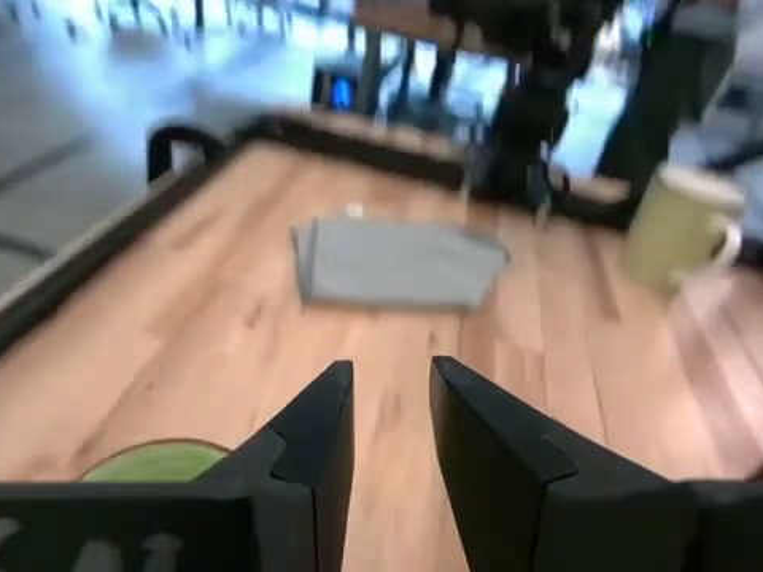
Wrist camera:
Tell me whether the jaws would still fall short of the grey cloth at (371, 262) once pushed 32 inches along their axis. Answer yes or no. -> no
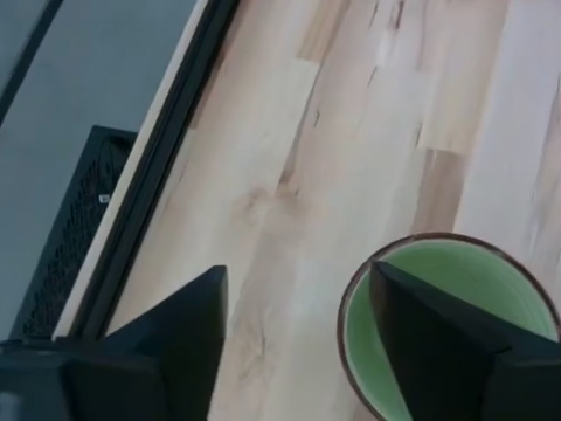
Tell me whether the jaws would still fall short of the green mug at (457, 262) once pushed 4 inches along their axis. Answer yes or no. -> no
